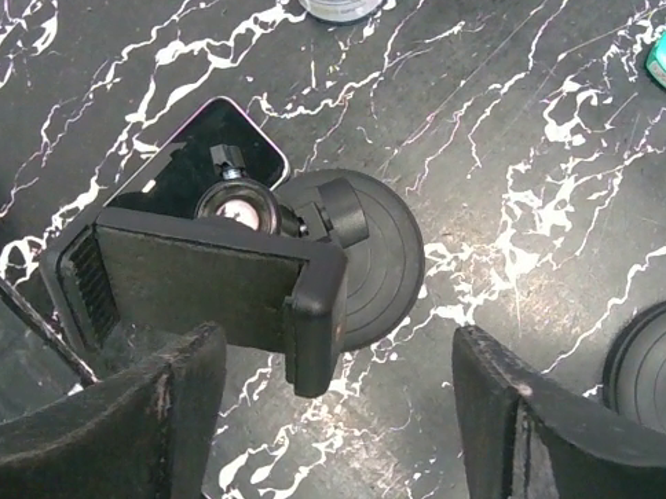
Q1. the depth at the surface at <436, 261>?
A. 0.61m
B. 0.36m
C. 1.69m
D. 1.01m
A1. B.

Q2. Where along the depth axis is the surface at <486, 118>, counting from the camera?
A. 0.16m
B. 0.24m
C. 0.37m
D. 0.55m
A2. C.

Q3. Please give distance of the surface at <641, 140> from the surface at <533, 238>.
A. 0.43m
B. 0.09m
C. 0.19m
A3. B.

